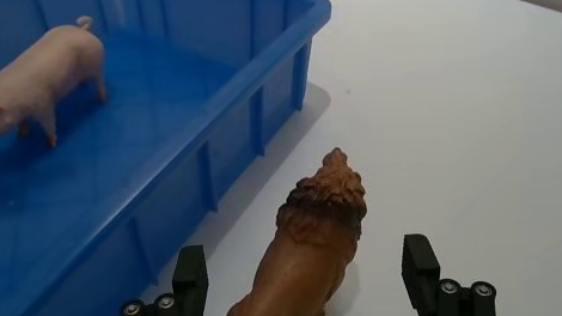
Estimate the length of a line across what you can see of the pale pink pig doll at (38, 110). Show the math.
True size ≈ 4.9 cm
Edges: (13, 61), (55, 142)
Size in pixels = sqrt((55 - 13)^2 + (142 - 61)^2) = 91 px
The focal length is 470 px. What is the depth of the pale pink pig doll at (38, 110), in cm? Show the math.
Depth = focal length * true size / size in pixels = 470 * 4.9 / 91 = 25.3 cm
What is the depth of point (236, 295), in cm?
21.8
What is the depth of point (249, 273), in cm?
22.6
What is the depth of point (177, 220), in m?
0.215
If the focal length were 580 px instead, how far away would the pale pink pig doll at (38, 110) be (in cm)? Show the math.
Depth = focal length * true size / size in pixels = 580 * 4.9 / 91 = 31.2 cm
